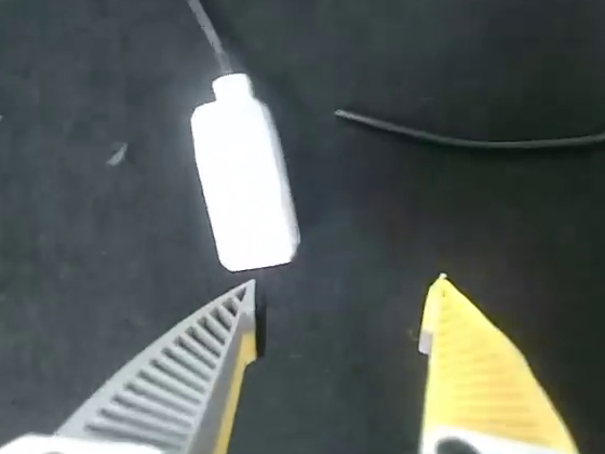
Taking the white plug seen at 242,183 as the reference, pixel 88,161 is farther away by 2.6 centimetres.
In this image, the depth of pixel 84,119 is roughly 15.9 centimetres.
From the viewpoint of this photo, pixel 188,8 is 15.2 centimetres away.
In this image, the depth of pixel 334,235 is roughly 16.7 centimetres.
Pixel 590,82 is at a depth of 15.7 centimetres.
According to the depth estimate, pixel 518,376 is 9.3 centimetres from the camera.
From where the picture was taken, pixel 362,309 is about 17.3 centimetres away.
